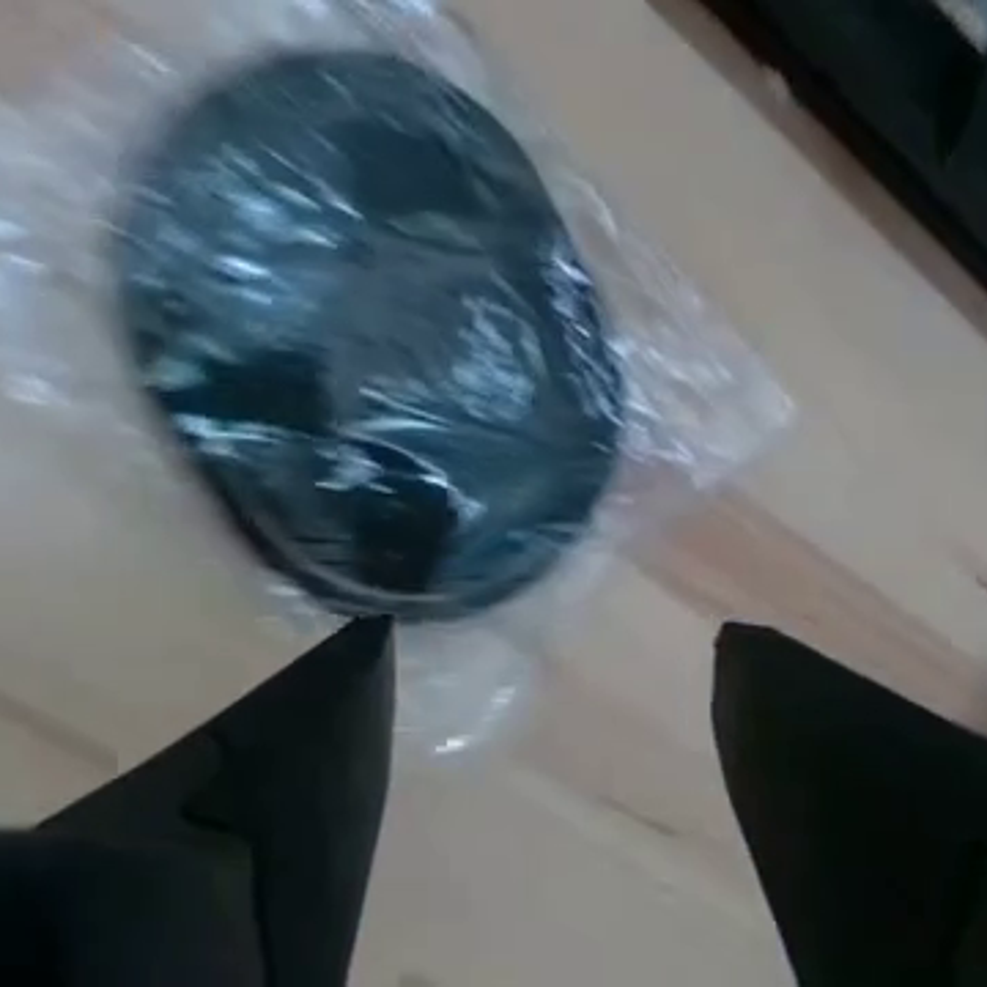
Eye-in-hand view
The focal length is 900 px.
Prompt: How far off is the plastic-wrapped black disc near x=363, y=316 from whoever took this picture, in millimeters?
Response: Estimated at 151mm.

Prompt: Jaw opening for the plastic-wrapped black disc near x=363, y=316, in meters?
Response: I'd put it at 0.076m.

